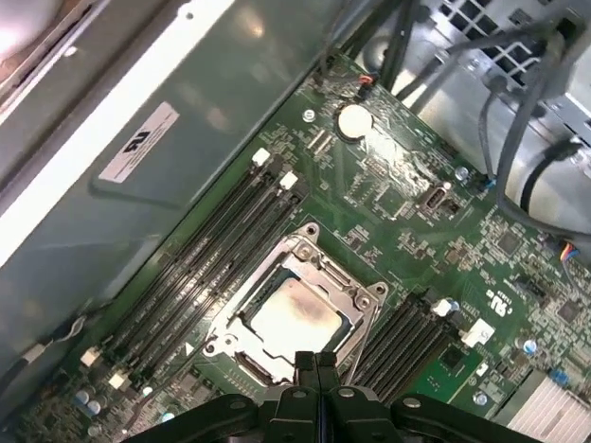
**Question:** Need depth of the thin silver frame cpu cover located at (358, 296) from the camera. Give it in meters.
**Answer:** It's roughly 0.223 m from the lens.

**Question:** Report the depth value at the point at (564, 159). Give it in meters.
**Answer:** About 0.239 m.

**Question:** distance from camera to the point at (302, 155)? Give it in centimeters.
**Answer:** 22.9 cm from the camera.

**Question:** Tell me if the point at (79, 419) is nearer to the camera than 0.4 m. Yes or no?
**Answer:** yes

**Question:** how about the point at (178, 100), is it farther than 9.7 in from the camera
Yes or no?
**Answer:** no

